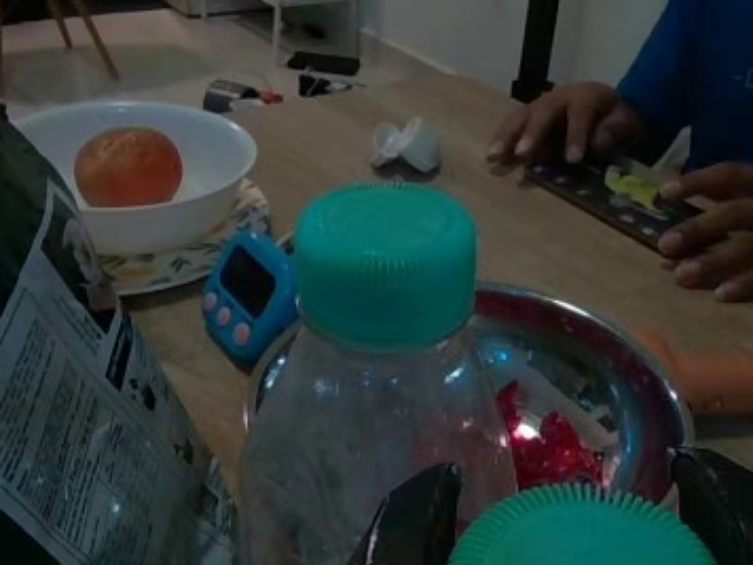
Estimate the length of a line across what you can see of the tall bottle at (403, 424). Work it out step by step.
Physical size ≈ 4.9 cm
Opposite edges: (242, 451), (497, 410)
Apparent size = √((497 - 242)² + (451 - 410)²) = 258 px
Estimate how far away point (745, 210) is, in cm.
56.4
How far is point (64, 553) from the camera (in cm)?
20.1
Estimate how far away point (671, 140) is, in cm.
87.2
